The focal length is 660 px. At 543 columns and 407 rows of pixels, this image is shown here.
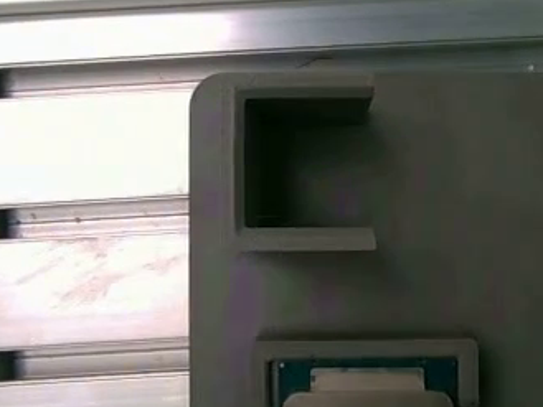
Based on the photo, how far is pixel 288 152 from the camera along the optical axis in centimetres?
17.9

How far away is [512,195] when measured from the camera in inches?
6.86

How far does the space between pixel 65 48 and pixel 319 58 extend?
0.072m

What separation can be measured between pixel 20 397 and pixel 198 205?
0.243 feet

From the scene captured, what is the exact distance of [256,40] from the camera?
0.614 feet

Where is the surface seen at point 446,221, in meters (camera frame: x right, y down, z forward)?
(0.048, 0.005, 0.175)

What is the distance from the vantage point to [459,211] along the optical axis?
0.175 meters

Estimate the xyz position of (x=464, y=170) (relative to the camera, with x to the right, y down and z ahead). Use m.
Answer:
(0.053, -0.009, 0.175)

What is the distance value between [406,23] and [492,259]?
71 mm

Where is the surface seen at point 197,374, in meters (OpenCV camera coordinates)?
(-0.020, 0.046, 0.179)

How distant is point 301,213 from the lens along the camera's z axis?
0.179m

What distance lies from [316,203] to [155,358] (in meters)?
0.063

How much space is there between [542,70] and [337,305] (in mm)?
89

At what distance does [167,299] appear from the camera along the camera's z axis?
0.187 m

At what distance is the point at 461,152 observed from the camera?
0.576 feet

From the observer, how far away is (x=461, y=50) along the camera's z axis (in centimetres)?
18.3

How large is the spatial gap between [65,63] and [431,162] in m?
0.107

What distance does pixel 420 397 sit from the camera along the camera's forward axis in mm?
159
